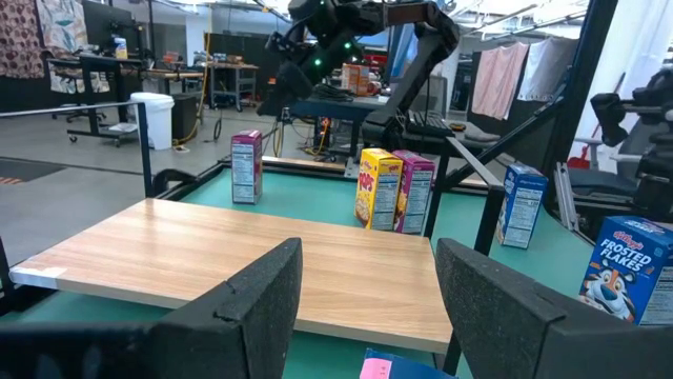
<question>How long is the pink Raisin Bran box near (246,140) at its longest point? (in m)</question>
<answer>About 0.123 meters</answer>
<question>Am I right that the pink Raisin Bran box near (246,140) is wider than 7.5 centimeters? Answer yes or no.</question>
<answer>No</answer>
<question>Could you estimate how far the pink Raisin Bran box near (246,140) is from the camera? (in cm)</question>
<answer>About 56.0 centimeters</answer>
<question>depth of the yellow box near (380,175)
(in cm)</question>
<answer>About 50.0 centimeters</answer>
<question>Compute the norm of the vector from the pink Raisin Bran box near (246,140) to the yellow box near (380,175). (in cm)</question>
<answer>About 22.9 centimeters</answer>
